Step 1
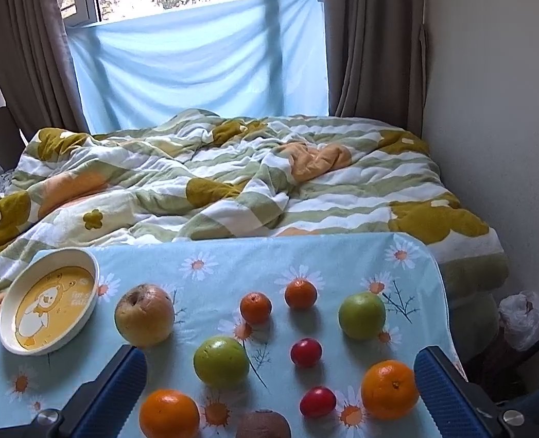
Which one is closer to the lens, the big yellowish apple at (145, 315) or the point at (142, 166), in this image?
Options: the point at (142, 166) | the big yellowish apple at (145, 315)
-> the big yellowish apple at (145, 315)
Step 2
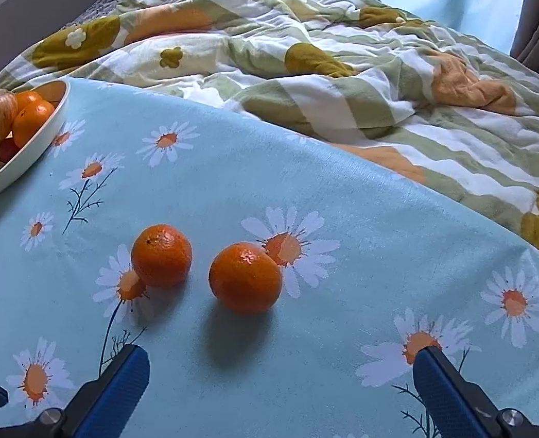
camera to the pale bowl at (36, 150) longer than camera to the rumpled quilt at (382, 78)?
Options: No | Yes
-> No
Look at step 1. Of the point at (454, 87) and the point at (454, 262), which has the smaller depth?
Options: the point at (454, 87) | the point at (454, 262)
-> the point at (454, 262)
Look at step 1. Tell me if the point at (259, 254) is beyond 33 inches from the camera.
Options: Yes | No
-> No
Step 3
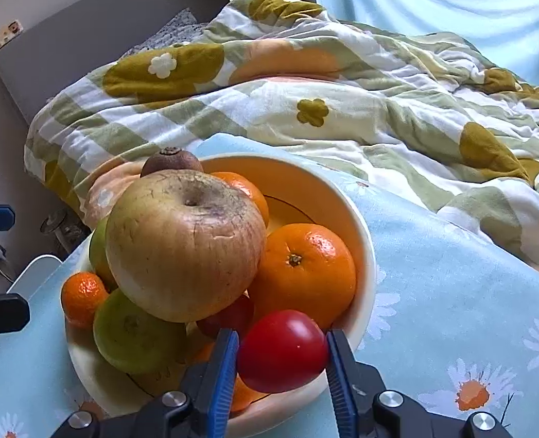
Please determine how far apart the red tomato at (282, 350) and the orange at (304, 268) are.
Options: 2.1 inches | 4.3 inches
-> 2.1 inches
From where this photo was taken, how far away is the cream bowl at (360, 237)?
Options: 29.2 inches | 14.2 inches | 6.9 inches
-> 6.9 inches
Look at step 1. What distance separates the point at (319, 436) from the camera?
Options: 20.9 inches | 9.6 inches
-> 9.6 inches
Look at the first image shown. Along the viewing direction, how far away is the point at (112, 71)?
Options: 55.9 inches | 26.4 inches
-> 55.9 inches
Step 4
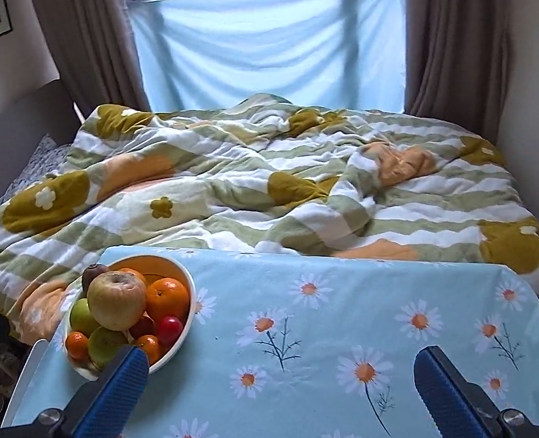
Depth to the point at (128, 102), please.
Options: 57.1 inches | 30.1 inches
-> 57.1 inches
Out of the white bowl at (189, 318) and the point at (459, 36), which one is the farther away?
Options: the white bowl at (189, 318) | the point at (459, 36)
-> the point at (459, 36)
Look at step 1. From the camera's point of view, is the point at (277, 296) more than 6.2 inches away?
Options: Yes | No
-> Yes
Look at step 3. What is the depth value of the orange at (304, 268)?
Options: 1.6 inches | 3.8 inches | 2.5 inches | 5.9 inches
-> 5.9 inches
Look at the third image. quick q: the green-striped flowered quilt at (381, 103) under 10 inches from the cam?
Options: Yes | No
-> No
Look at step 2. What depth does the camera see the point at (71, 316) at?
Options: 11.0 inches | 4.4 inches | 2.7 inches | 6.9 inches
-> 6.9 inches
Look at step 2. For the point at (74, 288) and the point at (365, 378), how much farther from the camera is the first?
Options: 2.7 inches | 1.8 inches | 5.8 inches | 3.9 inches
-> 1.8 inches
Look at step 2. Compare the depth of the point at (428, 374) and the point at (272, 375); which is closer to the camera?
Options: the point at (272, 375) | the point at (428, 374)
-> the point at (428, 374)
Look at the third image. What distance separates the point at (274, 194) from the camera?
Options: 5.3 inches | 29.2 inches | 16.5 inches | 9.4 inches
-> 9.4 inches
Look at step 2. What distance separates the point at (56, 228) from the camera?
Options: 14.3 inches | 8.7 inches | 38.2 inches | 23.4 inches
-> 8.7 inches
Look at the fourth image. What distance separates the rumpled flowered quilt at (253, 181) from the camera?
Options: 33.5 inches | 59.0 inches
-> 33.5 inches
